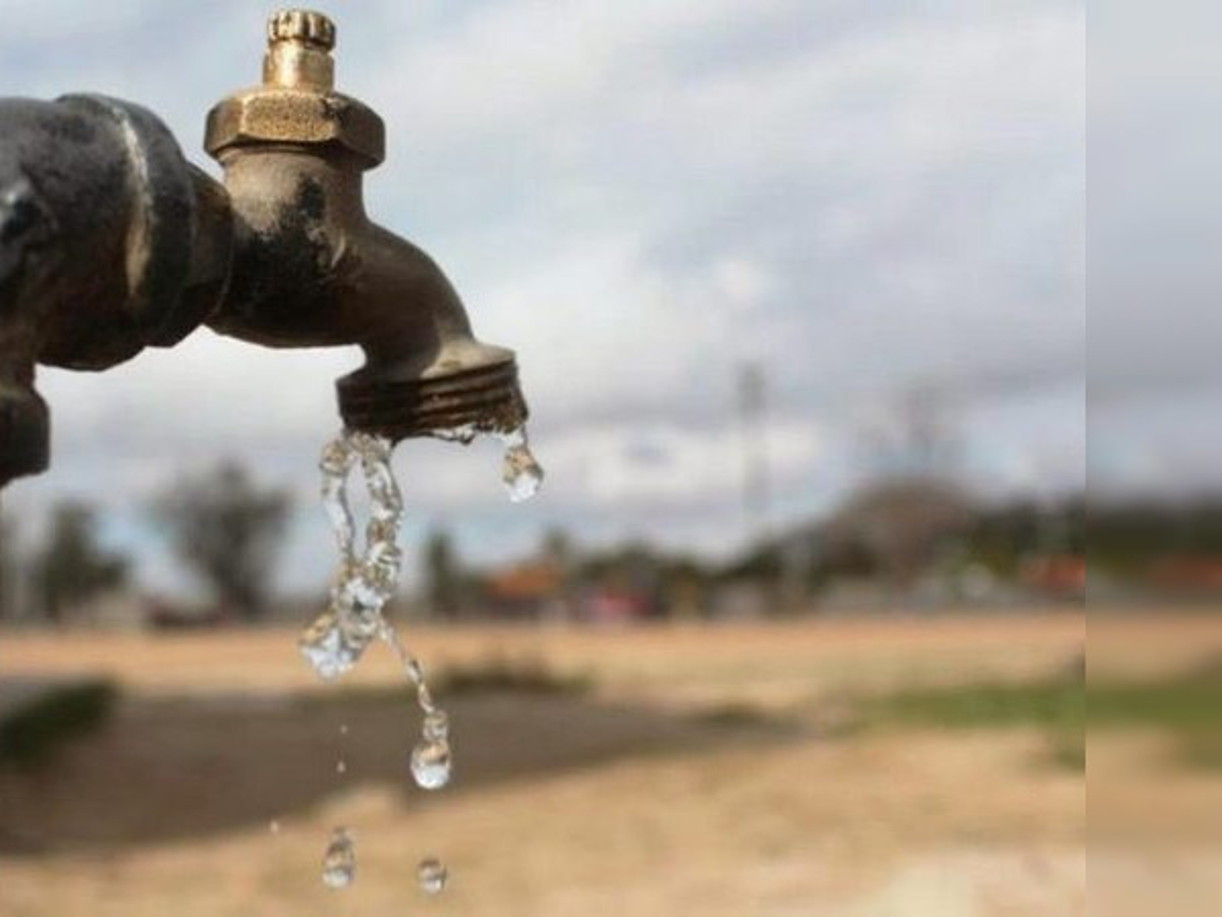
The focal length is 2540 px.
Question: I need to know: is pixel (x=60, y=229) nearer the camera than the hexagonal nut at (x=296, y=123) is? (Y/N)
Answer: Y

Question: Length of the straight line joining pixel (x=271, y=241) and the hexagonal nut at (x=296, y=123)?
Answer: ~1.9 centimeters

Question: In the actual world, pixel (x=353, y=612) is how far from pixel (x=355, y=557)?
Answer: ~1.0 centimeters

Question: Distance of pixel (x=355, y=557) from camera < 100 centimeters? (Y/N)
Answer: Y

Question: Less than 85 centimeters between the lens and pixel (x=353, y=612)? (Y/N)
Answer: Y

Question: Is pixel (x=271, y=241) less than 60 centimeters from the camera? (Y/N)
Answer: Y

